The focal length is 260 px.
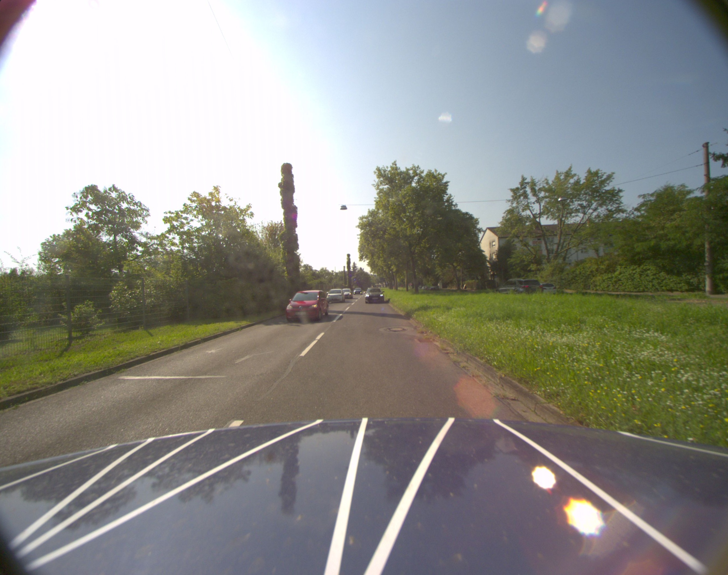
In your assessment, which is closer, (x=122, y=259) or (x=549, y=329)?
(x=549, y=329)

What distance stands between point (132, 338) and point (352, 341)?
8.03 metres

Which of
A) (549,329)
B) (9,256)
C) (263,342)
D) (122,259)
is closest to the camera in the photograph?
(549,329)

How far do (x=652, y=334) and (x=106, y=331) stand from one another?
18.5 metres

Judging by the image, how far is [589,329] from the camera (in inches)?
234

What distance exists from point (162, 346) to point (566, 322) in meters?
10.9

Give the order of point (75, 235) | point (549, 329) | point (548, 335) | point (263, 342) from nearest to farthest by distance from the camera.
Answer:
point (548, 335), point (549, 329), point (263, 342), point (75, 235)

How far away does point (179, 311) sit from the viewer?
44.6ft

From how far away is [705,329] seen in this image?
5207mm

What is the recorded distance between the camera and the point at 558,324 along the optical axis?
650 centimetres

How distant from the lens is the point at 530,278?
4395 cm

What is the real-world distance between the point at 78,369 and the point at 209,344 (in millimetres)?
3097

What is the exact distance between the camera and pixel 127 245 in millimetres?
22095

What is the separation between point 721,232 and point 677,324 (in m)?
20.9

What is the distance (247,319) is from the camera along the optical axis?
45.1 feet

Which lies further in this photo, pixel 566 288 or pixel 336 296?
pixel 566 288

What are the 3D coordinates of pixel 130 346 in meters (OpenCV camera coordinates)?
(-7.12, 1.69, 7.75)

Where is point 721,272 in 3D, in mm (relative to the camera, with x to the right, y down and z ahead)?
(25584, -1309, 18351)

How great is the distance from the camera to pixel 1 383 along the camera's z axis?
15.3 feet

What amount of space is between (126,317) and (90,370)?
7.92 meters

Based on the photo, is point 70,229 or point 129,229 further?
point 70,229

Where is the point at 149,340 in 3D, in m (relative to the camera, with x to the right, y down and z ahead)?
(-7.25, 1.69, 8.60)

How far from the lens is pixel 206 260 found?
1546 cm
